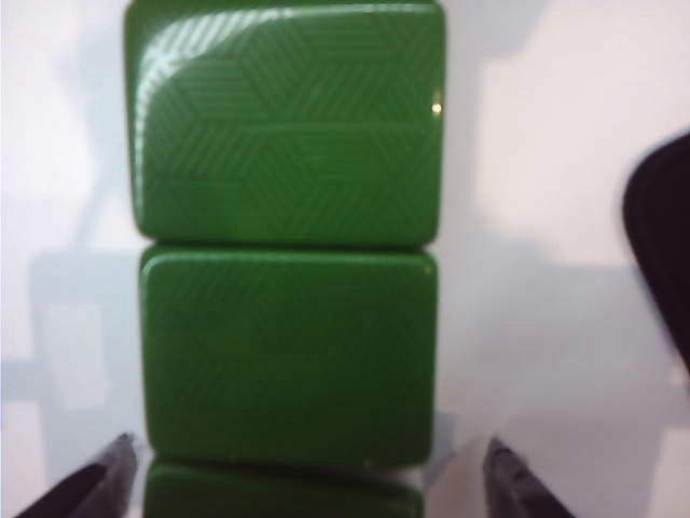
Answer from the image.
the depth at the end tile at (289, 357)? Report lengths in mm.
That's 72 millimetres.

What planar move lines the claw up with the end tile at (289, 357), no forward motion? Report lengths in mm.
0 millimetres left and 32 millimetres up.

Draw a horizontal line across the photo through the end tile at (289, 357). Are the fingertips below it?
Yes.

